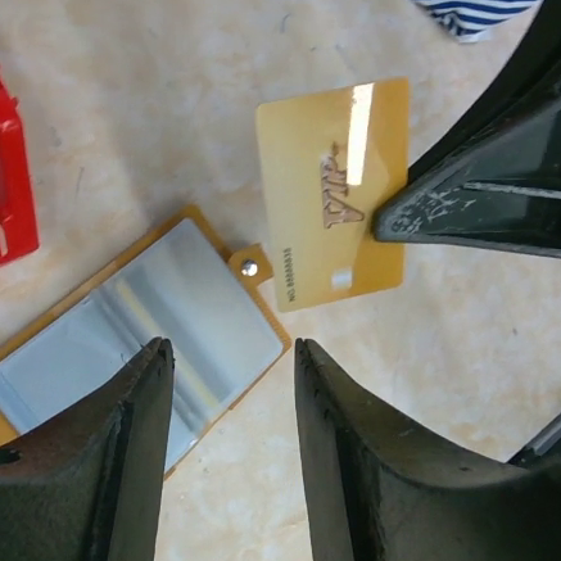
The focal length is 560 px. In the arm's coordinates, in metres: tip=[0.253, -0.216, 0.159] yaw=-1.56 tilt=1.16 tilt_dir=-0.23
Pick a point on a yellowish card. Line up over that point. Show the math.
Yellowish card: pixel (334, 132)
Where the gripper would land: (89, 378)
Offset right in the picture ≈ 0.041 m
Offset up in the picture ≈ 0.078 m
Picture right, in the arm's axes = (cos(yaw), sin(yaw)) = (cos(-1.56), sin(-1.56)) = (0.011, -1.000)
Picture up, in the arm's axes = (-sin(yaw), cos(yaw)) = (1.000, 0.011)
Move = offset right · picture right + offset up · picture up = 0.041 · (0.011, -1.000) + 0.078 · (1.000, 0.011) = (0.078, -0.040) m
Target = tip + move = (0.253, -0.216) + (0.078, -0.040) = (0.331, -0.256) m
Distance to move = √(0.078² + (-0.040)²) = 0.088 m
Lined up before the move (within 0.02 m)? 0.088 ≥ 0.02, so no
